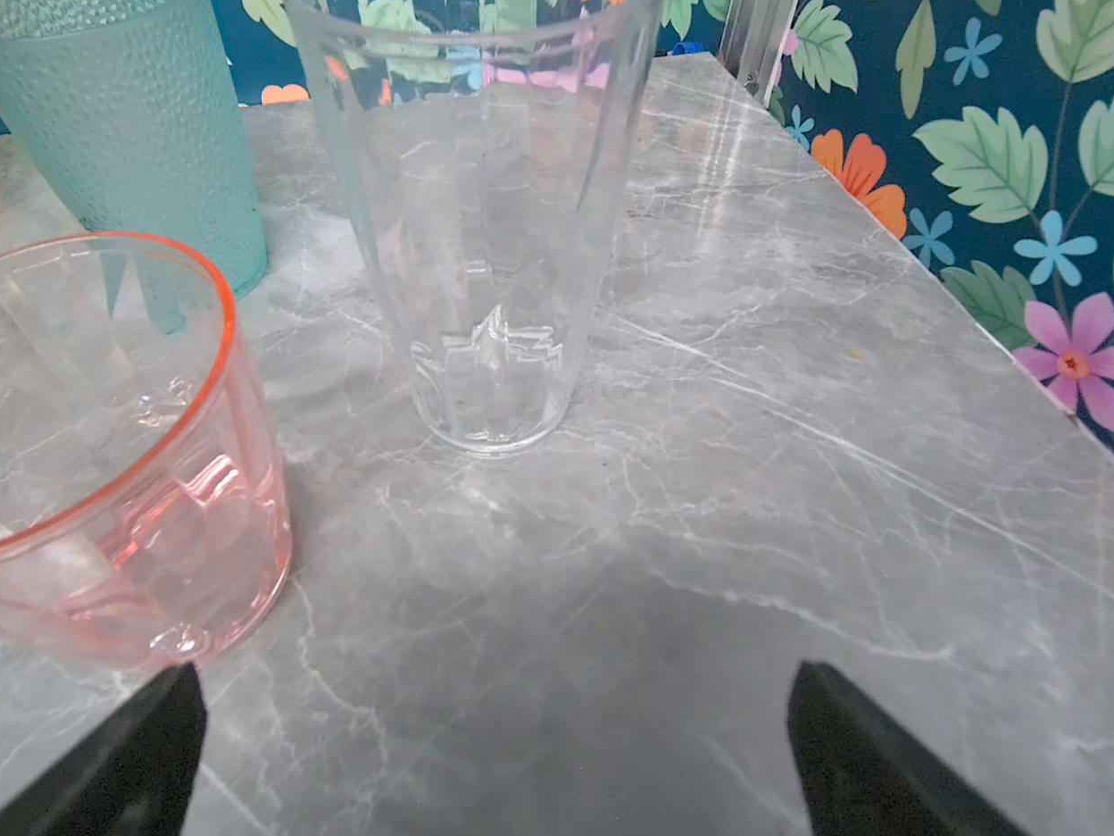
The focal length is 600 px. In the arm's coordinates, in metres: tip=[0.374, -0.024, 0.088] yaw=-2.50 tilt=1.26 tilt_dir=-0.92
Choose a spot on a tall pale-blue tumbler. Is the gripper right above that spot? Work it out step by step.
Tall pale-blue tumbler: at (86, 37)
Going straight down, the gripper lands at: (496, 806)
Offset right in the image ≈ -0.115 m
Offset up in the image ≈ 0.158 m
Image right, in the arm's axes = (cos(yaw), sin(yaw)) = (cos(-2.50), sin(-2.50)) = (-0.801, -0.598)
Image up, in the arm's axes = (-sin(yaw), cos(yaw)) = (0.598, -0.801)
Move = offset right · image right + offset up · image up = -0.115 · (-0.801, -0.598) + 0.158 · (0.598, -0.801) = (0.187, -0.058) m
Goal = tip + move = (0.374, -0.024) + (0.187, -0.058) = (0.561, -0.082) m
Length of the move = √(0.187² + (-0.058)²) = 0.196 m
Lined up (within 0.02 m)? 0.196 ≥ 0.02, so no
